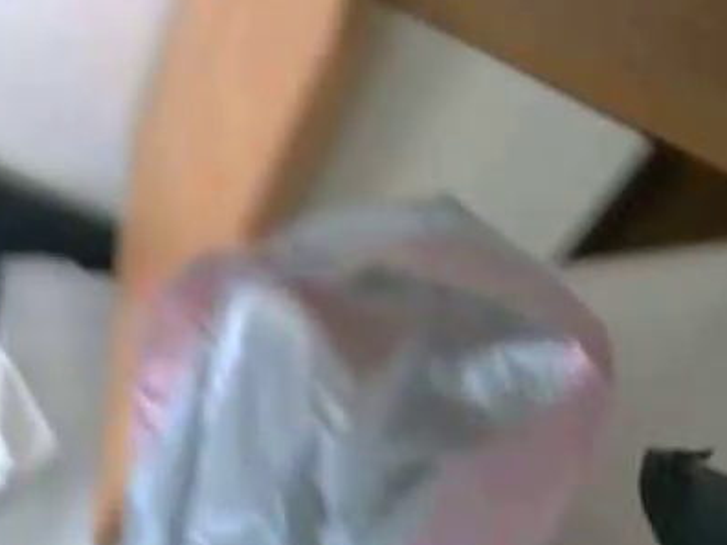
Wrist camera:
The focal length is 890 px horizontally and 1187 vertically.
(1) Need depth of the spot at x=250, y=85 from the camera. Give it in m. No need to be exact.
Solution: 0.46 m
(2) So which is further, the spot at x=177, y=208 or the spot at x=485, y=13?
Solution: the spot at x=177, y=208
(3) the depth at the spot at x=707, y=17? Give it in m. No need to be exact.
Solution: 0.51 m
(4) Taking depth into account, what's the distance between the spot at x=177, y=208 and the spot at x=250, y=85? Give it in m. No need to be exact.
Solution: 0.12 m
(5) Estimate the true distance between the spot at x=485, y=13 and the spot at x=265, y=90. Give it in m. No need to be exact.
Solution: 0.10 m
